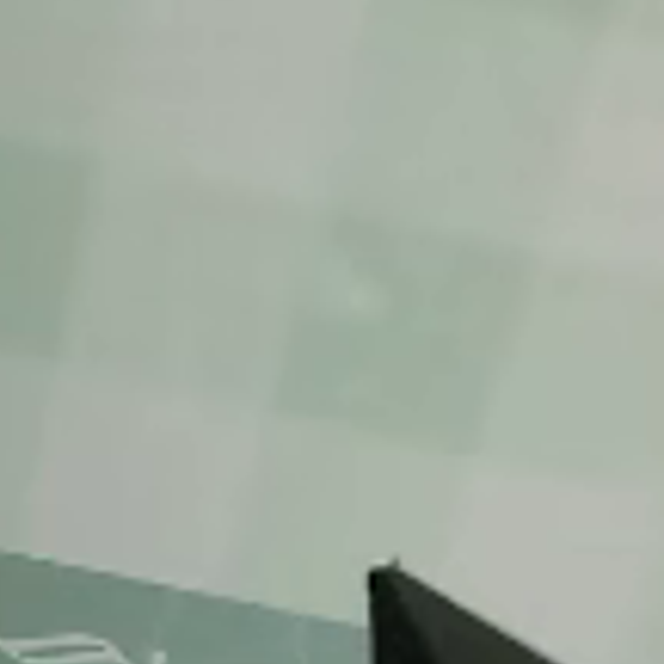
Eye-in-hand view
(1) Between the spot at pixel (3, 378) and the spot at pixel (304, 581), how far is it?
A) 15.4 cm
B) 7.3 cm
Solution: B
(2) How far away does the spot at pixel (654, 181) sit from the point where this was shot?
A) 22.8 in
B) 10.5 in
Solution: B
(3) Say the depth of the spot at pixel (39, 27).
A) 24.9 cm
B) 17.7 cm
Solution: A
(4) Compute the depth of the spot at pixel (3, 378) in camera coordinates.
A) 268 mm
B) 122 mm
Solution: A
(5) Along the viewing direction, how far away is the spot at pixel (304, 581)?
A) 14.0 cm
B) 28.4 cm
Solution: B
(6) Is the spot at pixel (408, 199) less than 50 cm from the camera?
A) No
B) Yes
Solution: B
